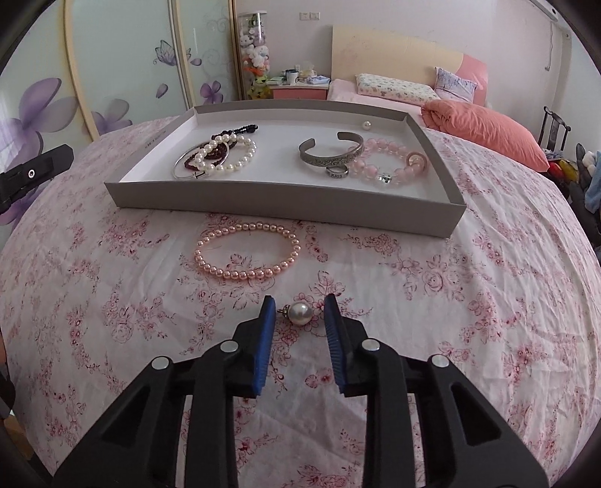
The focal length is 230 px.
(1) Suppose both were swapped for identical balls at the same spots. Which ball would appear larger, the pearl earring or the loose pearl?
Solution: The pearl earring
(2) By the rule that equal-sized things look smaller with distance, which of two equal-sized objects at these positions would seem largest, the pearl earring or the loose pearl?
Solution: The pearl earring
